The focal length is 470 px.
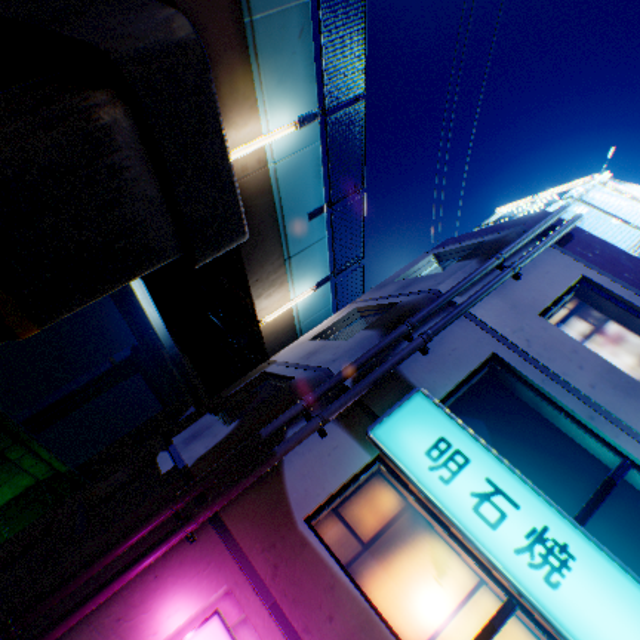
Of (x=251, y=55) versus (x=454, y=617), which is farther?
(x=251, y=55)

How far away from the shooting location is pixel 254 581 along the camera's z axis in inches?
270

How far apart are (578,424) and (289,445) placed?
494 cm

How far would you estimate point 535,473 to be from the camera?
26.8 ft

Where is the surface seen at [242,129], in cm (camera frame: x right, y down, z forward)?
(-152, -372, 918)

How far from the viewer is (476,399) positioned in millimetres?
9125

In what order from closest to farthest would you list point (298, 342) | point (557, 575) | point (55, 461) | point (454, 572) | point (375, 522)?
1. point (557, 575)
2. point (454, 572)
3. point (375, 522)
4. point (298, 342)
5. point (55, 461)

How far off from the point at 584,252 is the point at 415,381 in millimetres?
5257

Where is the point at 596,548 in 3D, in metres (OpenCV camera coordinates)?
(3.90, 3.22, 6.71)

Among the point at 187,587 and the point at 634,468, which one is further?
the point at 634,468

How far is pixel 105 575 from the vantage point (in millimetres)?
7035

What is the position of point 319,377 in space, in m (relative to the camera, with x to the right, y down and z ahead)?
(-0.02, 1.06, 8.90)

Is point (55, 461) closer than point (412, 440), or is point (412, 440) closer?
point (412, 440)

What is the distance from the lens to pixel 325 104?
9881mm

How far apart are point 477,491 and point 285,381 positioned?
4501mm

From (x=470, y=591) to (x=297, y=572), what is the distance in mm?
2616

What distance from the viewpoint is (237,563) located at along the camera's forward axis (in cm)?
701

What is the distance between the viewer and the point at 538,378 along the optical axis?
857 cm

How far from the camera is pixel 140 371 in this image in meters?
52.3

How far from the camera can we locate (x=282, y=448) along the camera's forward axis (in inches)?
302

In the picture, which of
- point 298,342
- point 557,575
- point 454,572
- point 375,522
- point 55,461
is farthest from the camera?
point 55,461

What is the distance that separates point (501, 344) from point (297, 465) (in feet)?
14.7

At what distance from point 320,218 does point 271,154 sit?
2593 millimetres
